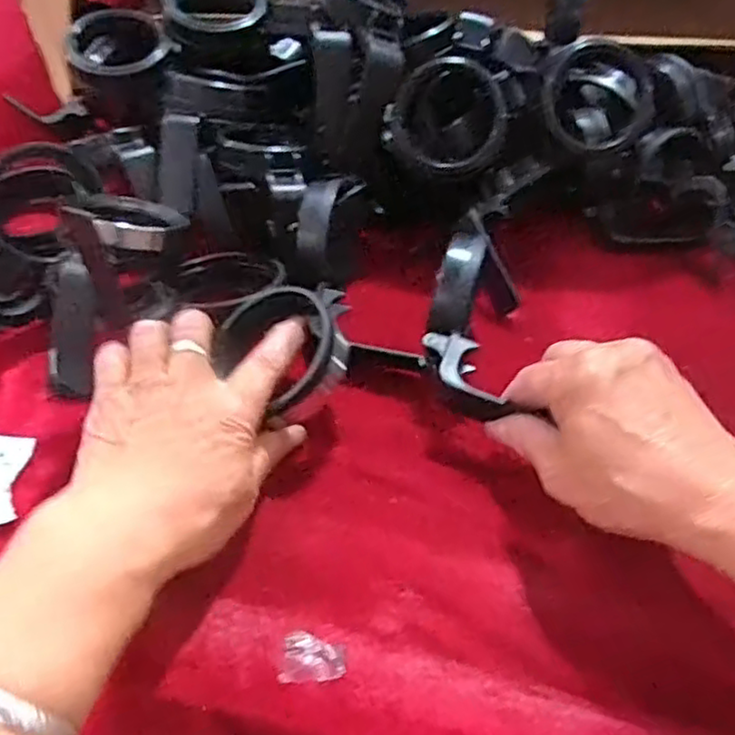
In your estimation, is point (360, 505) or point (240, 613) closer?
point (240, 613)

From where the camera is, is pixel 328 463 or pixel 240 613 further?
pixel 328 463

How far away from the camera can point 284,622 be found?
0.966 feet

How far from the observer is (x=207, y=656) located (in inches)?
11.07

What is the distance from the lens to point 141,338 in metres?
0.323

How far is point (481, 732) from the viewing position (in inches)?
10.58

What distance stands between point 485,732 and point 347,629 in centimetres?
6.7

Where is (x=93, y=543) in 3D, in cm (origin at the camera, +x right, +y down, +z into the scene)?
(-9.6, 6.2, 24.3)

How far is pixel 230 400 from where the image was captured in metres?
0.315

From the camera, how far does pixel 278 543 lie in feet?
1.050

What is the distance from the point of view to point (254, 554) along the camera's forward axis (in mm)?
315

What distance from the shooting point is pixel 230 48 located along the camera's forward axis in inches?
18.87

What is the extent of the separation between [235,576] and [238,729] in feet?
0.202

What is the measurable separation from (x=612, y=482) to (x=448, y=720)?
11.3 cm

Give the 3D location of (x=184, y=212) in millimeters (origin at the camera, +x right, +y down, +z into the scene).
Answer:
(-117, -99, 441)

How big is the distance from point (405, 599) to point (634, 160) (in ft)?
1.118

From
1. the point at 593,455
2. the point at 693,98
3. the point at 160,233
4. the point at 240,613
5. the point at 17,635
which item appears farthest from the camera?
the point at 693,98

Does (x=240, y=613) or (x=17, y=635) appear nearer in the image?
(x=17, y=635)

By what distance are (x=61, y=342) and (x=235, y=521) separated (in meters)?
0.146

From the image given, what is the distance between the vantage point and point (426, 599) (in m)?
0.305

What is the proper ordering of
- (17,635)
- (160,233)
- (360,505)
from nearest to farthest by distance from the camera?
1. (17,635)
2. (360,505)
3. (160,233)

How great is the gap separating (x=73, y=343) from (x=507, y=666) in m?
0.262

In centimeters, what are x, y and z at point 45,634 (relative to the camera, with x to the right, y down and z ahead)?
(-10.0, 8.3, 21.4)
